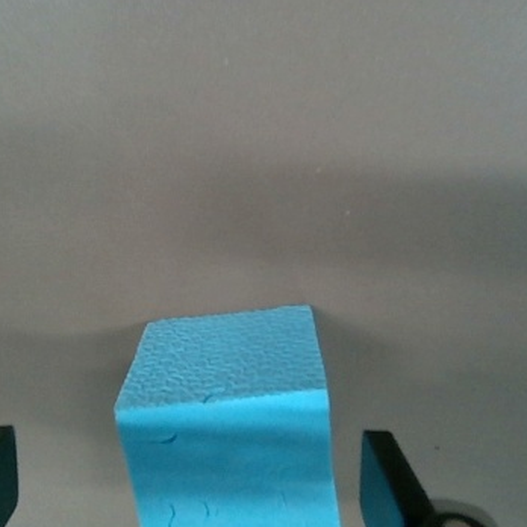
From the wrist camera's point of view, how high or low is the resting blue block located at x=223, y=402 relative to the gripper's aim? Roughly is fine.

up: 16 mm

lateral offset of the resting blue block located at x=223, y=402 from the gripper fingers? Roughly is fine.

right: 8 mm

